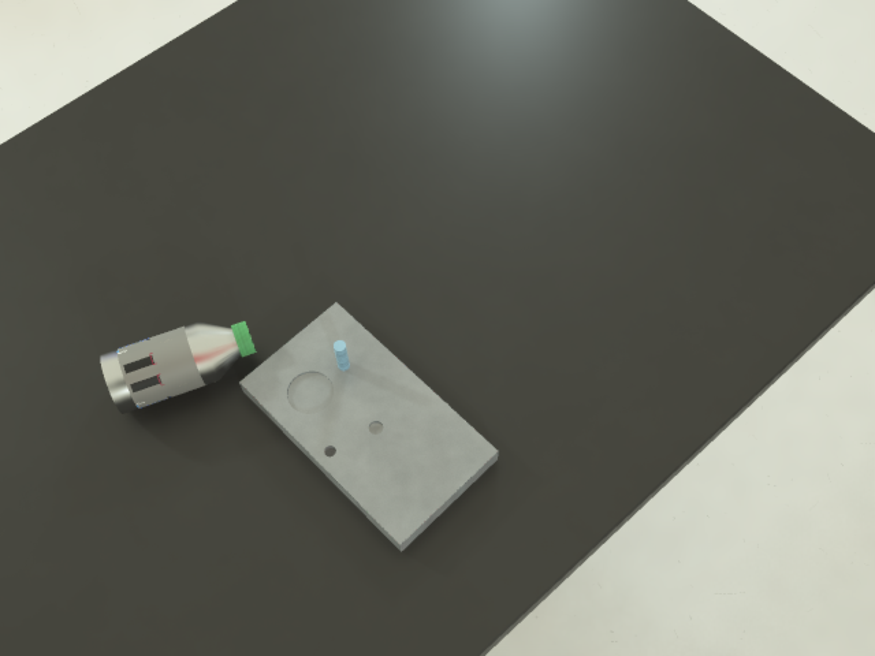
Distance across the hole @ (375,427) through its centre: 1.3 cm
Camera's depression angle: 62°
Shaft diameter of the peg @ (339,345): 1.1 cm
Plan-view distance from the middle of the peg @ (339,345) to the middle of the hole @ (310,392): 3.9 cm
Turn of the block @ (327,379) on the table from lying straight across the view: 45°
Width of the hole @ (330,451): 1.0 cm
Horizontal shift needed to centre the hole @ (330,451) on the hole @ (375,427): 4.4 cm
